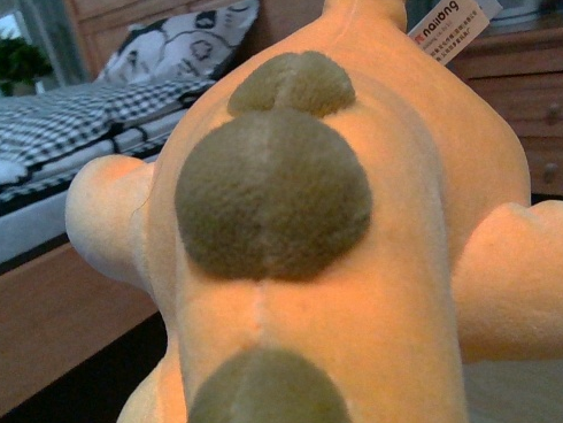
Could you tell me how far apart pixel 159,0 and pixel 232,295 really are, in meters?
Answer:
roughly 1.734 meters
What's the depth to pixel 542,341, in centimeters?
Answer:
roughly 11.5 centimeters
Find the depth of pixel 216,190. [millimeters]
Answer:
roughly 62 millimeters
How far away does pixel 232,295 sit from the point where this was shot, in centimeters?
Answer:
roughly 6.4 centimeters
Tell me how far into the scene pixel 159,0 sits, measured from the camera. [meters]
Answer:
roughly 1.575 meters
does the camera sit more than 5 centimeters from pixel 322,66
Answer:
yes
